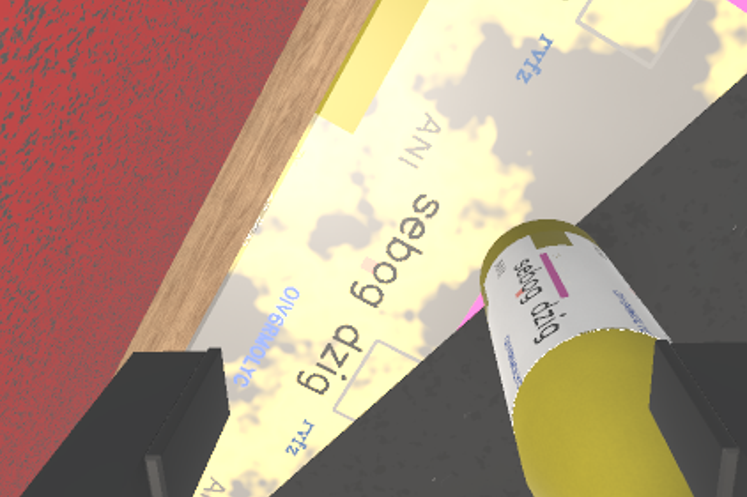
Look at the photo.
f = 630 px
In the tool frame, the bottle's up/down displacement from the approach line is 0.04 m down.
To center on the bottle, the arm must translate right.
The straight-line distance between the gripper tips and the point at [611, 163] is 0.18 m.
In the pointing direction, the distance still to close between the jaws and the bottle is 0.03 m.
